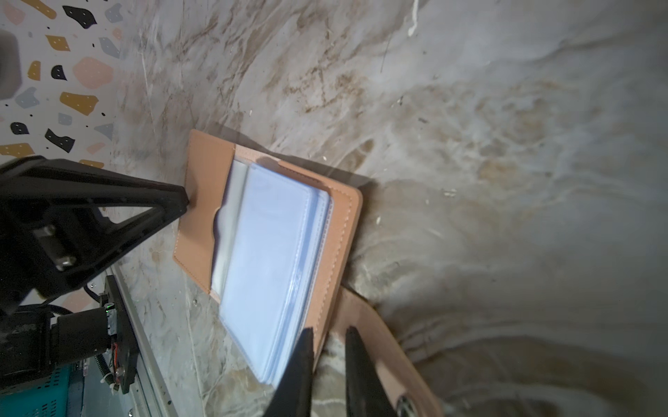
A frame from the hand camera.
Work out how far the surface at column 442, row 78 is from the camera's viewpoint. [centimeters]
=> Approximately 8.2 centimeters
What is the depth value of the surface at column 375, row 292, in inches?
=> Approximately 3.7 inches
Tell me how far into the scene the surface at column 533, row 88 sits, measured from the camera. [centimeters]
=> Approximately 6.6 centimeters
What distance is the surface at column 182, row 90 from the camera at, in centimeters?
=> Approximately 23.8 centimeters
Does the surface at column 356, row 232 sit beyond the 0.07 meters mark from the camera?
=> Yes
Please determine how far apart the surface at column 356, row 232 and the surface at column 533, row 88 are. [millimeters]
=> Approximately 72 millimeters
